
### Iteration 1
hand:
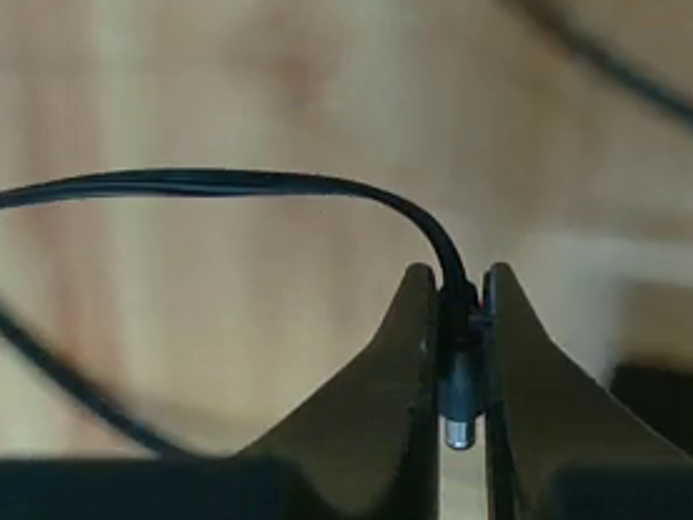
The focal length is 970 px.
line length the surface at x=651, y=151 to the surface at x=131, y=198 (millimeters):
99

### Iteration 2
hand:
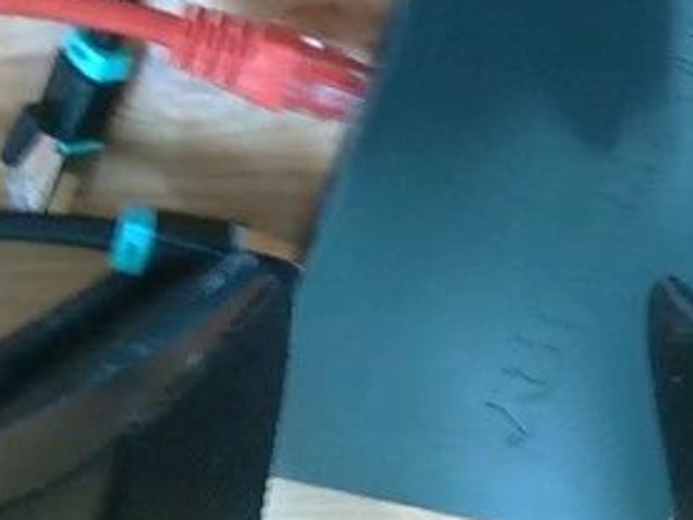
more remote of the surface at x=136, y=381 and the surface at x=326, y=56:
surface at x=326, y=56
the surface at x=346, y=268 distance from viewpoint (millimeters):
186
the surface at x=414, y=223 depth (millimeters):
178
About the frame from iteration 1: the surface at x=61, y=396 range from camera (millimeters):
232

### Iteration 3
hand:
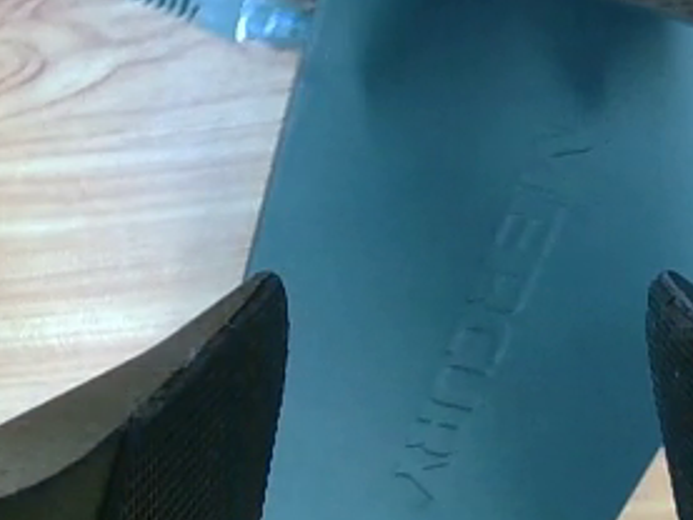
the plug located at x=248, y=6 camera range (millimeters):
173
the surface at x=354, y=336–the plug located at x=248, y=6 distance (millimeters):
72
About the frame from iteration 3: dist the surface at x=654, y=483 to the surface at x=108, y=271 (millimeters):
152
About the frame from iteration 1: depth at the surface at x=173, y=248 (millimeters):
193
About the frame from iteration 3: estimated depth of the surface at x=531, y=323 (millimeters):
199
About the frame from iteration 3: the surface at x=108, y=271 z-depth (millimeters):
236
